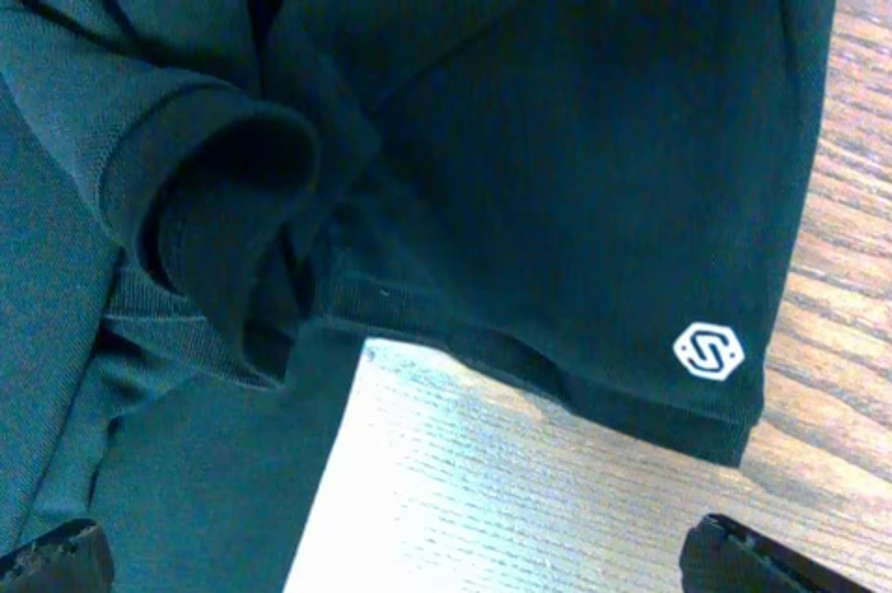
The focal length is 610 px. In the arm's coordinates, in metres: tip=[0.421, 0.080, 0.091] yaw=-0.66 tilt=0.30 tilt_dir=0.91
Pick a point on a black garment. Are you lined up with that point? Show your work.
Black garment: at (545, 187)
Where the gripper would land: (395, 391)
Error right in the image ≈ 0.043 m
Error up in the image ≈ 0.064 m
Image right, in the arm's axes = (cos(yaw), sin(yaw)) = (cos(-0.66), sin(-0.66)) = (0.790, -0.613)
Image up, in the arm's axes = (-sin(yaw), cos(yaw)) = (0.613, 0.790)
Move = error right * image right + error up * image up = 0.043 * (0.790, -0.613) + 0.064 * (0.613, 0.790) = (0.073, 0.024) m
Target = tip + move = (0.421, 0.080) + (0.073, 0.024) = (0.494, 0.104) m
Distance to move = sqrt(0.073^2 + 0.024^2) = 0.077 m
Lined up (within 0.02 m)? 0.077 >= 0.02, so no
